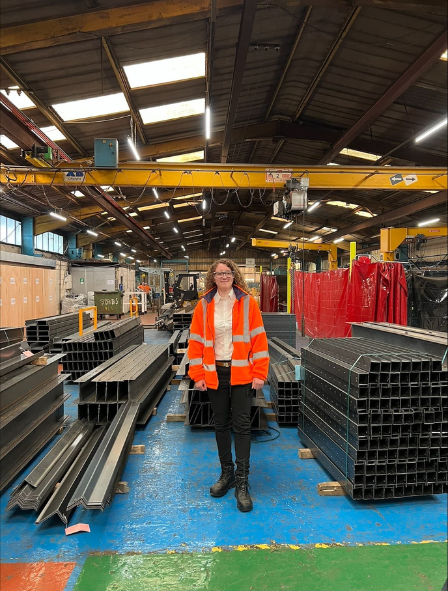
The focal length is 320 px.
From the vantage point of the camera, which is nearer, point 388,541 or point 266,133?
point 388,541

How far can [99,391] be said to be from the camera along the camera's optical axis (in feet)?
14.5

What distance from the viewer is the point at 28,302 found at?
12.0 m

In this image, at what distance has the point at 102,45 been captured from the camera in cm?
516

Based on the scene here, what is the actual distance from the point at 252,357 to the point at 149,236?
1595 cm

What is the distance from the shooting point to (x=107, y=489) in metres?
2.67

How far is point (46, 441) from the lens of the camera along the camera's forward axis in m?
3.99

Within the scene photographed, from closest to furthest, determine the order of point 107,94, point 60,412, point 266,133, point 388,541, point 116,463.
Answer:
point 388,541
point 116,463
point 60,412
point 107,94
point 266,133

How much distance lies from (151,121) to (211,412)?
7039 mm

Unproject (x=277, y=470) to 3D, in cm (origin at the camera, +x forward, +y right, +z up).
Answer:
(353, 59, -194)

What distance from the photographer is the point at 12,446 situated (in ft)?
10.6

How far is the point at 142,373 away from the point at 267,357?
2.58 m

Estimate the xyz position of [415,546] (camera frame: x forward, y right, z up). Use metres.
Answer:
(2.45, 1.48, -1.94)

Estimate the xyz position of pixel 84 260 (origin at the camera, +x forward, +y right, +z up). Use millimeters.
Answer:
(17359, -7598, 1940)

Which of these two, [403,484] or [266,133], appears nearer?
[403,484]

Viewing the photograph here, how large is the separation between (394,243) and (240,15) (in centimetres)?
791

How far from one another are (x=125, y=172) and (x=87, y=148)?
8.13 ft

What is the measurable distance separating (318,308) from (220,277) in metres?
9.50

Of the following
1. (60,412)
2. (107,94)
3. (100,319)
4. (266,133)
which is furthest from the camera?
(100,319)

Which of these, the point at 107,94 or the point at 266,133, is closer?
the point at 107,94

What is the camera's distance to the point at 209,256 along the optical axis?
35312 millimetres

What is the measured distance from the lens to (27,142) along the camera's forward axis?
568 cm

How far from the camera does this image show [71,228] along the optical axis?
17234mm
